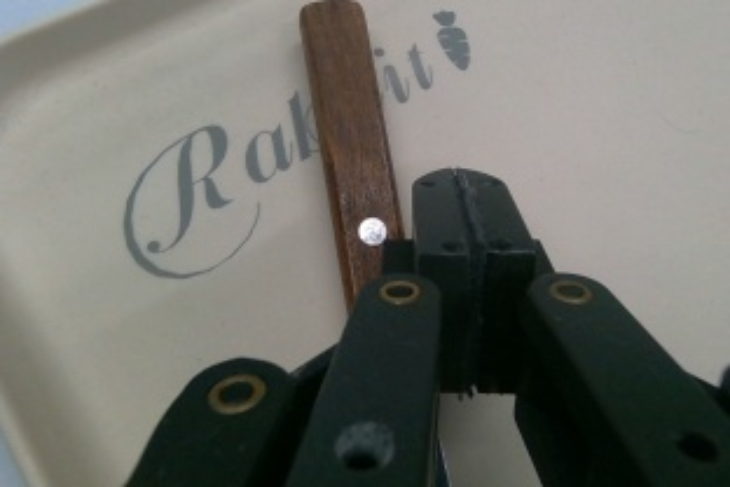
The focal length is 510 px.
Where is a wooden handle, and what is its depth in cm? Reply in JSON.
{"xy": [356, 155], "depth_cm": 10.0}
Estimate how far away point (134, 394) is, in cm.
9.9
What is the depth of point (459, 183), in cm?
9.9
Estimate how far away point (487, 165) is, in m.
0.128
